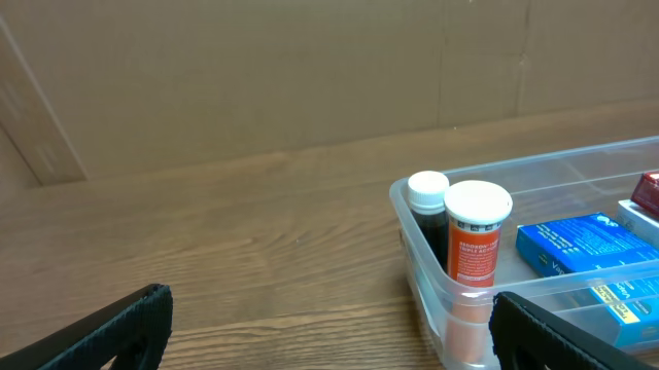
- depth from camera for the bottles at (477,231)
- Around 169 mm.
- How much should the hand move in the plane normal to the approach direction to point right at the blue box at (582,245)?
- Right: 207 mm / down: 91 mm.
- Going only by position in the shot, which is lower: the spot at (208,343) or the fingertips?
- The spot at (208,343).
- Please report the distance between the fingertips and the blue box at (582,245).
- Around 273 mm.
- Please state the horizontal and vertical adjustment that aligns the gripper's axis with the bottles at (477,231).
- Right: 75 mm / down: 23 mm.
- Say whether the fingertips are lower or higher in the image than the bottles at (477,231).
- Lower.
